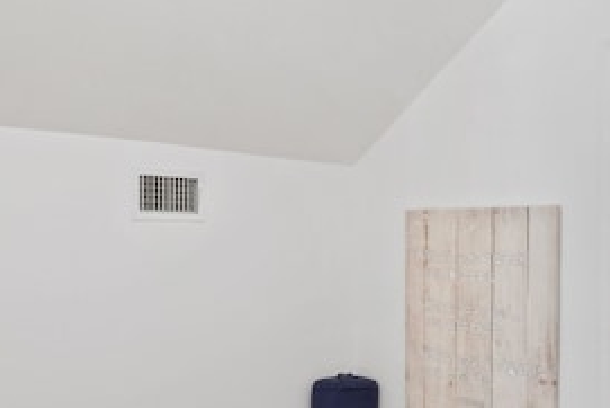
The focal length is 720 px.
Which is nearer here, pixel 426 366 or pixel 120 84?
pixel 120 84

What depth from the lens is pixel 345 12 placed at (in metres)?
2.76

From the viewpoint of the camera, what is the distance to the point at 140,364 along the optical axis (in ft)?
9.63

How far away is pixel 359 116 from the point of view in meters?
3.32

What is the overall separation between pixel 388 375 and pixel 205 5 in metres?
1.88

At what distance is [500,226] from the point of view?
2.90m

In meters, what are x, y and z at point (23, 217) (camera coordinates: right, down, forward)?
(-0.94, 0.06, 2.69)

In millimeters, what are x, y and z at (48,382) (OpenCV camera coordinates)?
(-890, 642, 2710)

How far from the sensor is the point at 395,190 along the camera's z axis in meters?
3.43

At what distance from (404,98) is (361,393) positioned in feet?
4.56

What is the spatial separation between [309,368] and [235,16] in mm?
1682

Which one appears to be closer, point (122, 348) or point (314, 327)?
point (122, 348)

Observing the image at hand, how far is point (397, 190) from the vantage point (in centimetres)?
342

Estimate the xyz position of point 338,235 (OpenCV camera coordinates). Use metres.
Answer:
(0.18, 0.16, 3.61)

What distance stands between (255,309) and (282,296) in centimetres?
16

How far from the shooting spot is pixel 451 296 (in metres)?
3.11

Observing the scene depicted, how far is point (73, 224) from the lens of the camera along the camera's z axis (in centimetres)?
280

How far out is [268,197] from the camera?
11.0 ft

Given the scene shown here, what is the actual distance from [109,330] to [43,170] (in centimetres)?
63

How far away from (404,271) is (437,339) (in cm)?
38

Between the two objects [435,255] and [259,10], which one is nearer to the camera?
[259,10]
